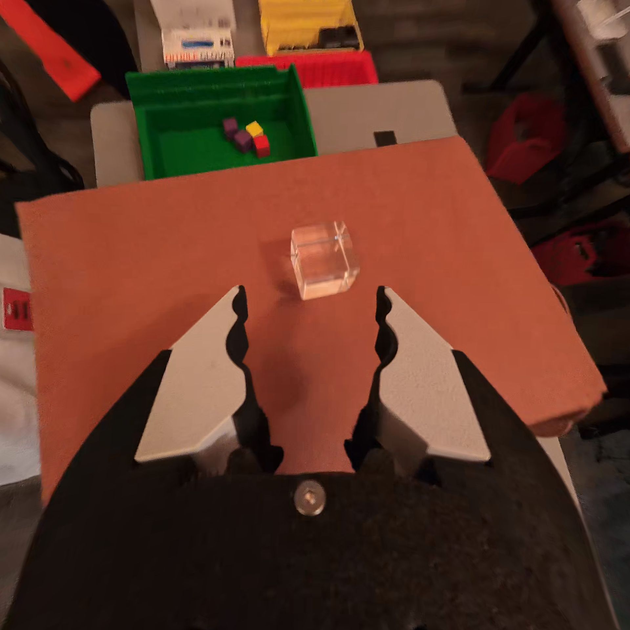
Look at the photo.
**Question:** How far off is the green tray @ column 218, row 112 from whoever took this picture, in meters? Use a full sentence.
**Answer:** From the lens, the green tray @ column 218, row 112 is about 0.511 m away.

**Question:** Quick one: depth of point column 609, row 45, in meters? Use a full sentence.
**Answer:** The depth of point column 609, row 45 is 1.194 m.

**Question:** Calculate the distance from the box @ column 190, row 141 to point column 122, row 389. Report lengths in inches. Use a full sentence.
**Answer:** The distance of the box @ column 190, row 141 from point column 122, row 389 is about 21.6 in.

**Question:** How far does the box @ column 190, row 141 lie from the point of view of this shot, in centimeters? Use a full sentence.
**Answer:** The camera is separated from the box @ column 190, row 141 by 52.5 cm.

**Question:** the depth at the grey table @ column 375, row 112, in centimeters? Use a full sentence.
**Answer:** The camera sees the grey table @ column 375, row 112 at a depth of 58.8 cm.

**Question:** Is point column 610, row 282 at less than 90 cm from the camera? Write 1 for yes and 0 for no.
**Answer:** 0

